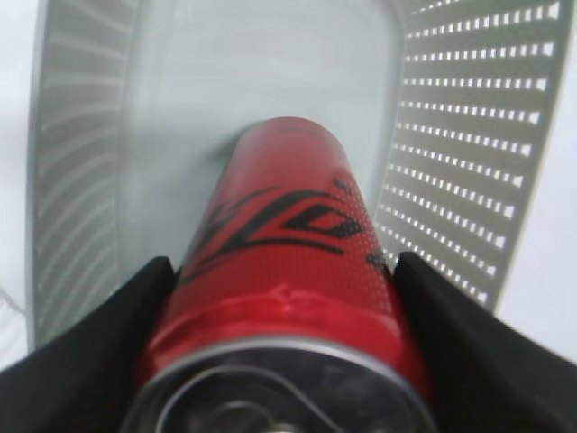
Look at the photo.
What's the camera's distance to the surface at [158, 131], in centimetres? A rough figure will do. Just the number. 20
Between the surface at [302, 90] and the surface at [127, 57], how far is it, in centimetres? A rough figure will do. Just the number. 7
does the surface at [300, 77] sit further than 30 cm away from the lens No
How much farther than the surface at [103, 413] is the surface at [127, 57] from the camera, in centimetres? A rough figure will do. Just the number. 11
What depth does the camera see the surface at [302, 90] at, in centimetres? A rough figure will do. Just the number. 20
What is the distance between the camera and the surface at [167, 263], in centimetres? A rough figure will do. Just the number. 11
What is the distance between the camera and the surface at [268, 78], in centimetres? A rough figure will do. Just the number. 19
